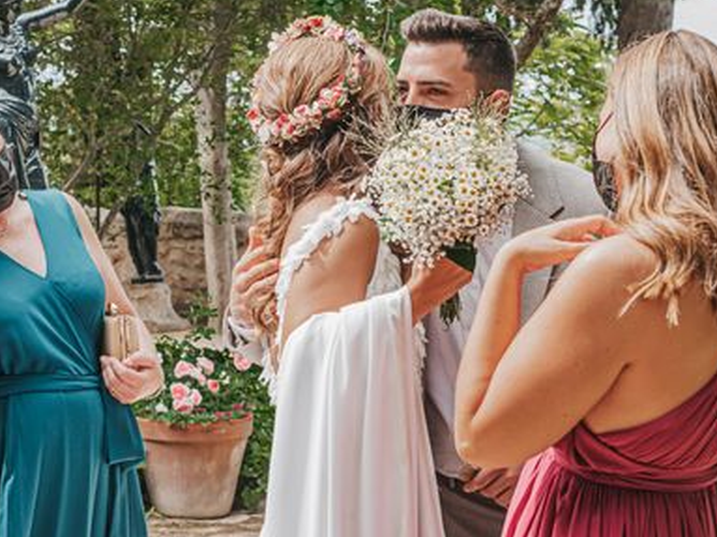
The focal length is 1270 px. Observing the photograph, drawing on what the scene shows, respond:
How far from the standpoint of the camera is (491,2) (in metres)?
9.96

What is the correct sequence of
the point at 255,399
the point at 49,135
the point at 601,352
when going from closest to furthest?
the point at 601,352 < the point at 255,399 < the point at 49,135

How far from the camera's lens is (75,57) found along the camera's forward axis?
9715 mm

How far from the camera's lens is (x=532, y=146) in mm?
3444

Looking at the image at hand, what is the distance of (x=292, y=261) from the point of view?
267cm

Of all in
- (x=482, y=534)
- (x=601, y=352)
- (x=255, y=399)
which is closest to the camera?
(x=601, y=352)

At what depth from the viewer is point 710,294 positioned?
6.78 ft

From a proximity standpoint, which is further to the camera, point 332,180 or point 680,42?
point 332,180

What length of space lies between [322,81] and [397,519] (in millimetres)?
959

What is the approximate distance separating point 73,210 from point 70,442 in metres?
0.68

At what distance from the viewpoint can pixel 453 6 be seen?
956cm

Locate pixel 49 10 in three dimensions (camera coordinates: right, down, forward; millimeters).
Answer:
(-1488, -1244, 6032)

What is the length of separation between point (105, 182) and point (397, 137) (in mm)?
7592

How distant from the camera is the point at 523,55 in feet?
33.5

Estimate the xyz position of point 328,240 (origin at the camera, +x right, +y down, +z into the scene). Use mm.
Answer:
(-62, -58, 2646)

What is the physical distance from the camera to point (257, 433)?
316 inches

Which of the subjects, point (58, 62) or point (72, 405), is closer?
point (72, 405)

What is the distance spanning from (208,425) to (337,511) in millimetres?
4920

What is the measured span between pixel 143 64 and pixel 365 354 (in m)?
7.63

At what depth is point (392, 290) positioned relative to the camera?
9.39 feet

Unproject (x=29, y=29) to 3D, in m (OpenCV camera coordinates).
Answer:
(-1.57, -1.14, 5.96)

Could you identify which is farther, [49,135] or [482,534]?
[49,135]

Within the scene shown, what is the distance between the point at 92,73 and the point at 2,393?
680 cm
